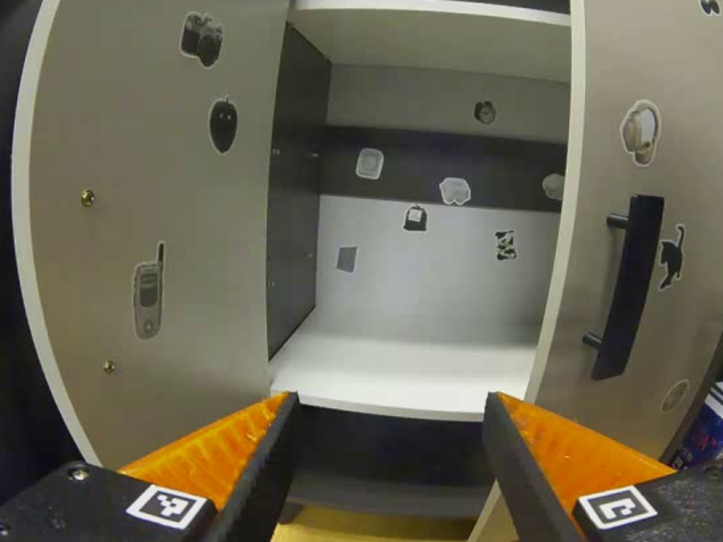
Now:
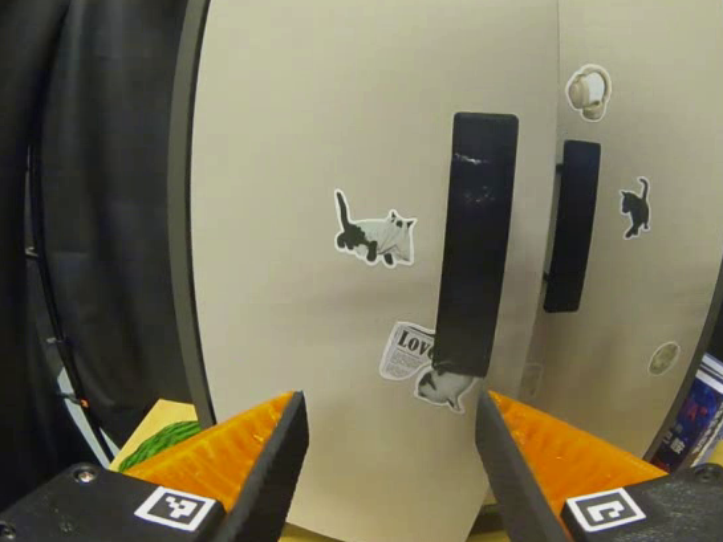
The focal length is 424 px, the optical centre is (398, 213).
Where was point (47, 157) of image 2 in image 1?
hidden
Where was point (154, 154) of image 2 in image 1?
hidden
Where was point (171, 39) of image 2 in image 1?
hidden
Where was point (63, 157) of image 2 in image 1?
hidden
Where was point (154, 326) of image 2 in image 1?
hidden
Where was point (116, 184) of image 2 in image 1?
hidden
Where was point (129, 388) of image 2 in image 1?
hidden
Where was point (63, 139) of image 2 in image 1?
hidden
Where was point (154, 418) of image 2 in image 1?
hidden
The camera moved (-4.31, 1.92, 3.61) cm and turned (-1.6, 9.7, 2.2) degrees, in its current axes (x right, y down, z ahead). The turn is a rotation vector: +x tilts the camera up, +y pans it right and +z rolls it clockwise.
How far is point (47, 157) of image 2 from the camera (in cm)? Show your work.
Match in image 1: hidden, so can't triangulate
Depth by eye ≈ 49.7 cm
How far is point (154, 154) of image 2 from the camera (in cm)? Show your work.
Match in image 1: hidden, so can't triangulate
Depth by eye ≈ 58.7 cm
